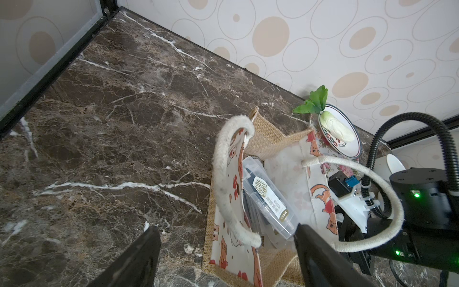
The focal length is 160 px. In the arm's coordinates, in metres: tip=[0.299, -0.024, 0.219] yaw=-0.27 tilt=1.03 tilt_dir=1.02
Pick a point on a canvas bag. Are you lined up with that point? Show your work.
Canvas bag: pixel (244, 265)
Spot straight below the gripper: (175, 236)
Gap right in the image ≈ 0.064 m
Gap up in the image ≈ -0.028 m
Image right, in the arm's axes = (cos(yaw), sin(yaw)) = (cos(-0.27), sin(-0.27)) = (0.964, -0.267)
Image up, in the arm's axes = (-sin(yaw), cos(yaw)) = (0.267, 0.964)
Move = gap right × image right + gap up × image up = 0.064 × (0.964, -0.267) + (-0.028) × (0.267, 0.964) = (0.054, -0.044) m
Target = tip + move = (0.299, -0.024) + (0.054, -0.044) = (0.353, -0.068) m
Distance to move = √(0.054² + (-0.044)²) = 0.070 m
Lined up (within 0.02 m)? 0.070 ≥ 0.02, so no
